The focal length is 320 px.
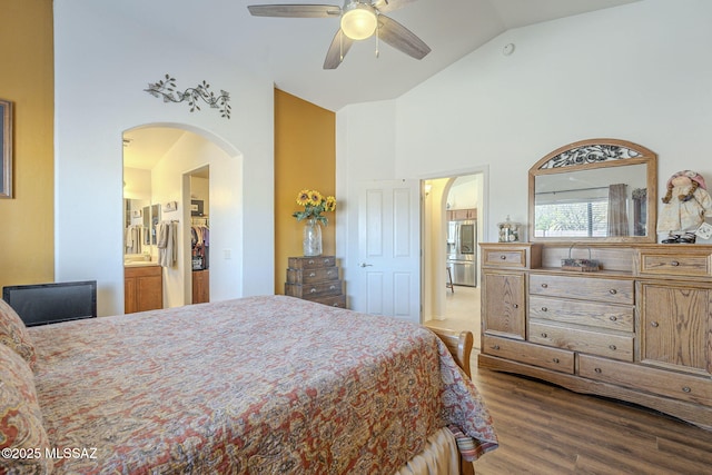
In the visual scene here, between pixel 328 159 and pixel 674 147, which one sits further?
pixel 328 159

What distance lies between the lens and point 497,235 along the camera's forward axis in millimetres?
3426

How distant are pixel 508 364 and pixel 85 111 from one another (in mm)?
4157

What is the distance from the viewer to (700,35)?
2473 mm

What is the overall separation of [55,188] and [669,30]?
5.05 metres

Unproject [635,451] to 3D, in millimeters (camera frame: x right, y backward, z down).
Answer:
(1652, -1861, 1261)

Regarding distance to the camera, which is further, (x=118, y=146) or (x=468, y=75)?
(x=468, y=75)

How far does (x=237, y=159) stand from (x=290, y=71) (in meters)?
1.18

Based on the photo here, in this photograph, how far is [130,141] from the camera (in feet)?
14.4

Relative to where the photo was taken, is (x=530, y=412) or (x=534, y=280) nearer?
(x=530, y=412)

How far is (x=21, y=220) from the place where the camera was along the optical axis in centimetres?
229

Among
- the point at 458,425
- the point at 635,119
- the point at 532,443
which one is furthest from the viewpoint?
the point at 635,119

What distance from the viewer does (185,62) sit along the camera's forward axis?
3018mm

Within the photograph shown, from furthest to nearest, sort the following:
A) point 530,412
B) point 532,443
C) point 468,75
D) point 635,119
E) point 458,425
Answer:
point 468,75
point 635,119
point 530,412
point 532,443
point 458,425

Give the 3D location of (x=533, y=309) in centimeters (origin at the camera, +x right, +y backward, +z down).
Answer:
(156, -277, 64)

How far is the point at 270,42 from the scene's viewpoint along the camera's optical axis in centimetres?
315

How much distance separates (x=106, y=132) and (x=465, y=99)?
143 inches

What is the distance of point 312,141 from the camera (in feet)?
14.3

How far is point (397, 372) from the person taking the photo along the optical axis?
49.1 inches

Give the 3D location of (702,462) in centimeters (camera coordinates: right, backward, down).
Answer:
(194, -177, 126)

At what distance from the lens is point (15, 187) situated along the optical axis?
2.25 m

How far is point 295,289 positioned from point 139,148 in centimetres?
332

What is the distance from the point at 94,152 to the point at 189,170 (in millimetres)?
2086
